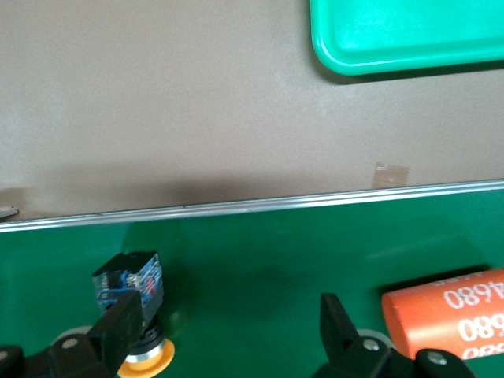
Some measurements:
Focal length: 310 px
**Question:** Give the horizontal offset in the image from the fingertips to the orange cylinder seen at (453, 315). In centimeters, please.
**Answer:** I'd say 13.0 cm to the right.

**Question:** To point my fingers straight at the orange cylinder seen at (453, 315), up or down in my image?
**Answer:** Camera frame says down.

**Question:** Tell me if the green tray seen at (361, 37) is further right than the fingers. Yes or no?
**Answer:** Yes

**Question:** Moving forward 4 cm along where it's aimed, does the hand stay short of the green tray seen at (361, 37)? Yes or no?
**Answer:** Yes

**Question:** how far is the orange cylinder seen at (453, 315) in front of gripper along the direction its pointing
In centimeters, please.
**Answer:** Looks like 1.3 cm.

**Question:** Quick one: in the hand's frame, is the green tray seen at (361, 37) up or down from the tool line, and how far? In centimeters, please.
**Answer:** Should be 17.3 cm up.

